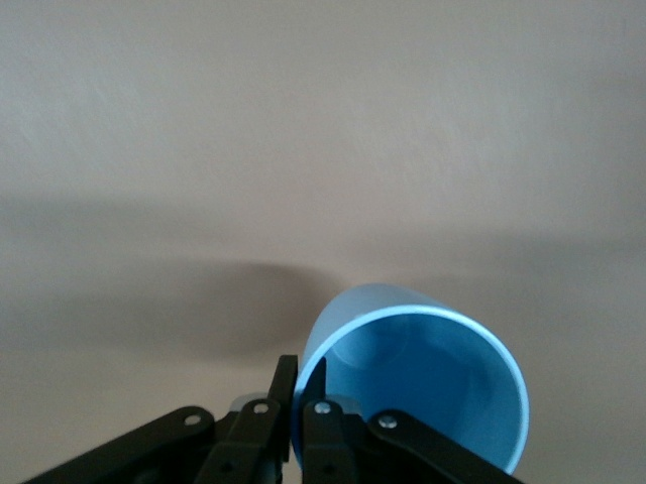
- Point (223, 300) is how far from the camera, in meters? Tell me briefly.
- Point (223, 300) has a depth from the camera of 0.279 meters.
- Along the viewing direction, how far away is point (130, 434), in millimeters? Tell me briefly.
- The range from the camera to point (130, 434) is 104 millimeters.
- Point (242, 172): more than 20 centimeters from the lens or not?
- yes
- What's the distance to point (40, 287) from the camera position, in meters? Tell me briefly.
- Relative to the camera, point (40, 287) sits at a depth of 0.267 meters.
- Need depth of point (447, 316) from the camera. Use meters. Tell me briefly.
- Seen from the camera, point (447, 316) lies at a depth of 0.128 meters.
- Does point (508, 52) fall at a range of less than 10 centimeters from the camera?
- no
